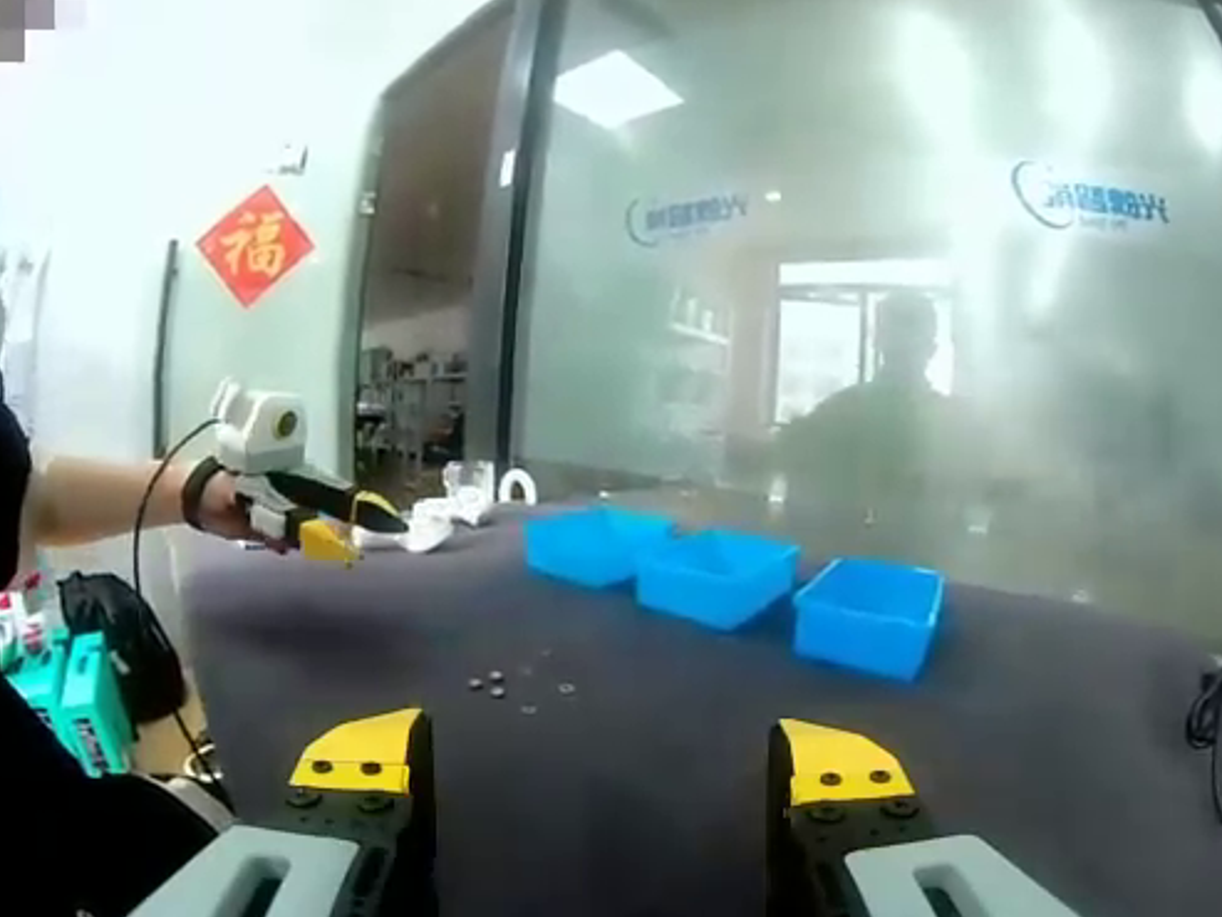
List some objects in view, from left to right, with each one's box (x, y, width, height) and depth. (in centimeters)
- blue plastic bin: [523, 508, 151, 79]; 55.0 cm
- blue plastic bin: [637, 530, 164, 100]; 45.6 cm
- blue plastic bin: [793, 558, 151, 124]; 35.4 cm

